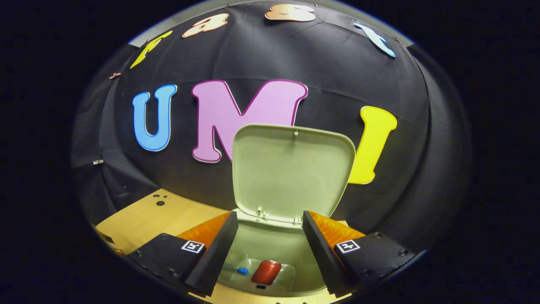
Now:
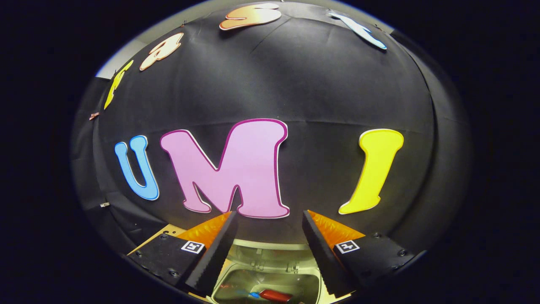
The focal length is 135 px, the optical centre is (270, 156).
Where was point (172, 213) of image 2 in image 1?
[172, 168]
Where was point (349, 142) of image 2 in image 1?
[353, 112]
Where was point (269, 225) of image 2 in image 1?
hidden
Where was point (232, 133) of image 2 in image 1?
[264, 87]
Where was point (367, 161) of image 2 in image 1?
[366, 130]
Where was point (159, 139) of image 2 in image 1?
[191, 87]
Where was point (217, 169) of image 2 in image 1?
[242, 114]
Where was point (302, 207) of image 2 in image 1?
hidden
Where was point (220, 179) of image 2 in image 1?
[241, 124]
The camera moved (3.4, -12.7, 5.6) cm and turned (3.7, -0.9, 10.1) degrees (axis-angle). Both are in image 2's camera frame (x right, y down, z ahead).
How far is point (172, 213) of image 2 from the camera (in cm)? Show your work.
Same point in image 1: (172, 168)
Lens distortion: too large to triangulate
Estimated depth ≈ 42.3 cm
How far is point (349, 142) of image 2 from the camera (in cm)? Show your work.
Same point in image 1: (353, 112)
Lens distortion: too large to triangulate
Estimated depth ≈ 26.0 cm
